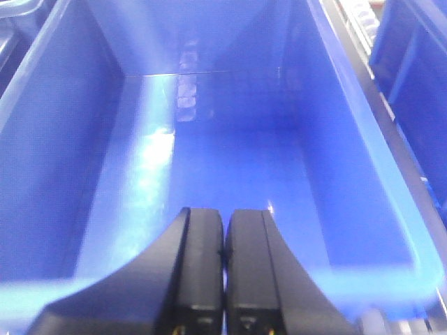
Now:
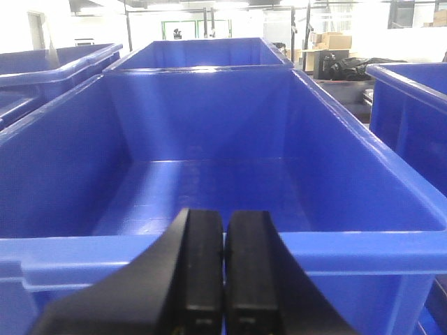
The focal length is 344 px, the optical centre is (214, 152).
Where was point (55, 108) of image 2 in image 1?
[37, 61]
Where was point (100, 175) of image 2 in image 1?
[96, 106]
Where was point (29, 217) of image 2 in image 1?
[41, 184]
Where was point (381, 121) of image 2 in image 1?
[389, 34]
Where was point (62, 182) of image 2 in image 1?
[62, 135]
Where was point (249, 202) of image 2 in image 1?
[246, 129]
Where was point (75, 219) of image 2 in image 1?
[82, 162]
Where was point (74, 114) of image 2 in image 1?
[57, 55]
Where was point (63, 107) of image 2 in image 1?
[44, 55]
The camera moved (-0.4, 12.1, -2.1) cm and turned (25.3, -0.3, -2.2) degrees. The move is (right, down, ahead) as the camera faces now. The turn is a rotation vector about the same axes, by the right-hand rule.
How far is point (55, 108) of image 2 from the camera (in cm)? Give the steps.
Same point in image 1: (37, 61)
Lens distortion: small
Corrected for the turn = (37, 61) rotated by (-25.3, 0.3, 2.2) degrees = (44, 209)
Parallax in y = 209 - 108 = 101 px
Pixels from centre = 209 - 152 = 57 px
Depth = (focal length * move down - pixels from centre * move ahead) / parallax = (344 * 12.1 - 57 * (-2.1)) / 101 = (4162.4 - (-119.7)) / 101 = 4282.1 / 101 = 42.4 cm
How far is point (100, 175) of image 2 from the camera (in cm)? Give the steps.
Same point in image 1: (96, 106)
Lens distortion: small
Corrected for the turn = (96, 106) rotated by (-25.3, 0.3, 2.2) degrees = (93, 257)
Parallax in y = 257 - 175 = 82 px
Pixels from centre = 257 - 152 = 105 px
Depth = (focal length * move down - pixels from centre * move ahead) / parallax = (344 * 12.1 - 105 * (-2.1)) / 82 = (4162.4 - (-220.5)) / 82 = 4382.9 / 82 = 53.4 cm
